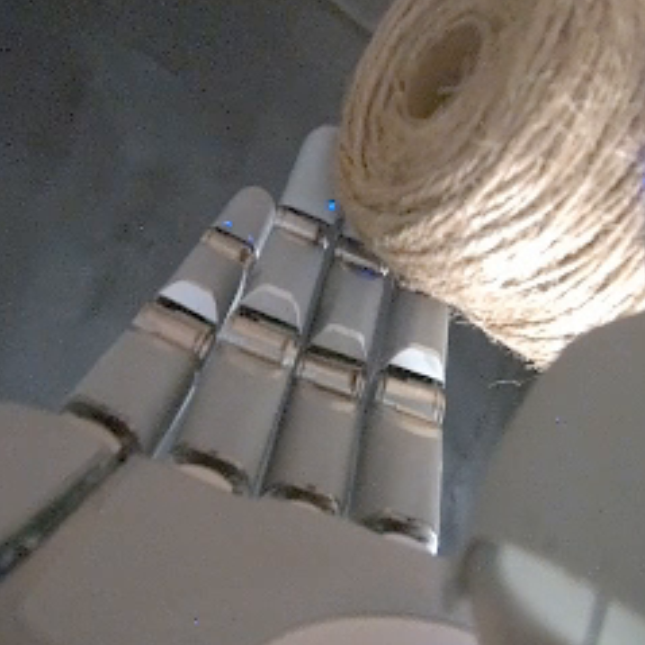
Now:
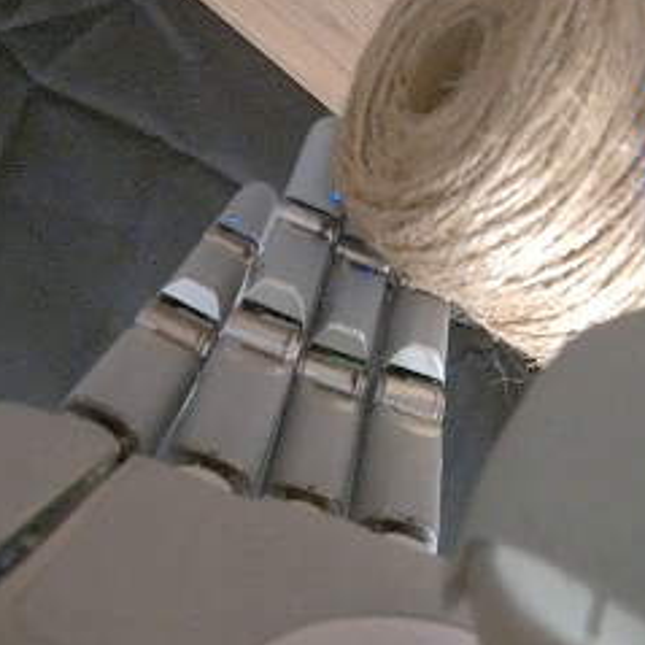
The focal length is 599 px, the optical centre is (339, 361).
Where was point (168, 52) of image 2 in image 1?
out of view
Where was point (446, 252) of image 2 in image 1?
moved
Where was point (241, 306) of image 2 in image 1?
moved
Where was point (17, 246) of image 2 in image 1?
out of view
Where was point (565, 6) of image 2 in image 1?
moved
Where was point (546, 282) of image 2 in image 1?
moved
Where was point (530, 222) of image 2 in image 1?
moved
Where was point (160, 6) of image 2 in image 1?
out of view
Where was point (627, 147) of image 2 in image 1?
moved
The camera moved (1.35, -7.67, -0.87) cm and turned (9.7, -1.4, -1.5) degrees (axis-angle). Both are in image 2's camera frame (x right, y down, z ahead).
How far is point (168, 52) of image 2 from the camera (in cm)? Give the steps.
In image 1: out of view, so can't triangulate
Depth ≈ 41.2 cm
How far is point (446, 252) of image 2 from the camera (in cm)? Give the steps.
In image 1: it moved, so can't triangulate
Depth ≈ 11.3 cm
